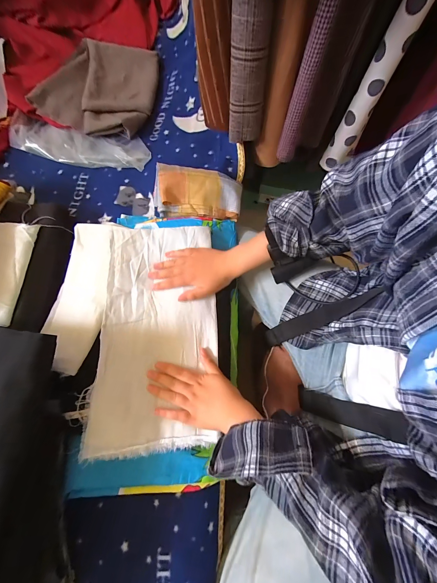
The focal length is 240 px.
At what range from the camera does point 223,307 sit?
69.1cm

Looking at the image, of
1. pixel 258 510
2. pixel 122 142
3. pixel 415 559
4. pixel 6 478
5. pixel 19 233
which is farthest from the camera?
pixel 122 142

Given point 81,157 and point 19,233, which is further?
point 81,157

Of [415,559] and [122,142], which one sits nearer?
[415,559]

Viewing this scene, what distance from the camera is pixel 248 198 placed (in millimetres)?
1063

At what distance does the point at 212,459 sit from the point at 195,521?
0.14 metres

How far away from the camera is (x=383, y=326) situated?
0.29 meters

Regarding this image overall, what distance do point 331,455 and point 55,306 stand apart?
0.51m

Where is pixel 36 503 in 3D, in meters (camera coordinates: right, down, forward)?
(-0.236, 0.275, 0.310)

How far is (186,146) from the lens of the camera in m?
0.57

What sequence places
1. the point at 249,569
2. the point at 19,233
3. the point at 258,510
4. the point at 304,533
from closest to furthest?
the point at 304,533
the point at 249,569
the point at 258,510
the point at 19,233

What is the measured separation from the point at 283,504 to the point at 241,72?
60.7 cm

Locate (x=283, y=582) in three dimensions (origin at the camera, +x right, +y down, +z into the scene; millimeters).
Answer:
(86, 387, 317)

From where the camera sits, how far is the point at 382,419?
26.7 centimetres

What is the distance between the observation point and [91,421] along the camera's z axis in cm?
34.3

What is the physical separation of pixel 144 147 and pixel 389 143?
520mm

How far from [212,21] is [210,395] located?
561 mm

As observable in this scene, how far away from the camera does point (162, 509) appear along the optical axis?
0.37m

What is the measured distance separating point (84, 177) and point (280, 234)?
48.6cm

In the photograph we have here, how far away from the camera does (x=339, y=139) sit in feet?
1.73

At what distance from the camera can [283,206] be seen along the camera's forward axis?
14.35 inches

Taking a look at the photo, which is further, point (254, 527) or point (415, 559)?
point (254, 527)

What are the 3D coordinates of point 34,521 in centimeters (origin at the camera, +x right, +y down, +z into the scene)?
(-23.2, 29.0, 30.1)
